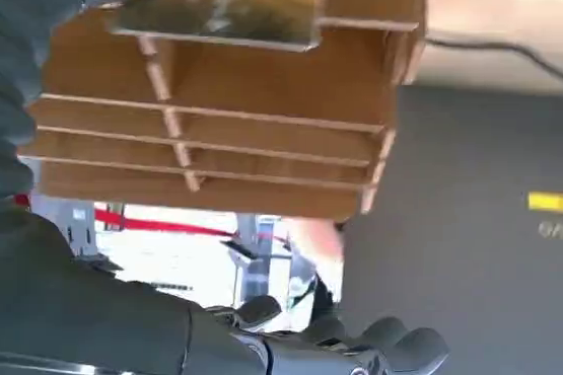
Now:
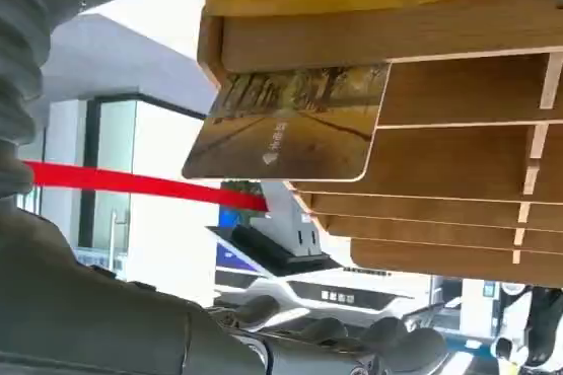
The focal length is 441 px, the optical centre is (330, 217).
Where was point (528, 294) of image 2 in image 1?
[309, 293]
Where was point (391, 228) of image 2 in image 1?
[68, 147]
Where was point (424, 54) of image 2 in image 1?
out of view
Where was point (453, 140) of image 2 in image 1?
[108, 48]
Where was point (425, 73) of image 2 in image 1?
out of view
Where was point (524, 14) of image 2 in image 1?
out of view
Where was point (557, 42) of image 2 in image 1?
out of view
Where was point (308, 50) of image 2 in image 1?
out of view
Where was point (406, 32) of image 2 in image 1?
out of view
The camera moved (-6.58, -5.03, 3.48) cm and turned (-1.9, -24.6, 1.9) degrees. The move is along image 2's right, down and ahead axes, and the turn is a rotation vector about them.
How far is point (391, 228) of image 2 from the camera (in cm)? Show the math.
Same point in image 1: (68, 147)
Lens distortion: small
With the camera's turn undone = (68, 147) rotated by (1.9, 24.6, -1.9) degrees = (280, 147)
Parallax in x = 280 - 391 = -111 px
Pixels from centre = 280 - 330 = -50 px
Depth = (focal length * move right - pixels from centre * move ahead) / parallax = (441 * (-6.58) - (-50) * 3.48) / (-111) = (-2901.78 - (-174)) / (-111) = -2727.78 / (-111) = 24.6 cm
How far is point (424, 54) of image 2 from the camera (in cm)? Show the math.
Same point in image 1: out of view, so can't triangulate
Estimated depth ≈ 11.6 cm
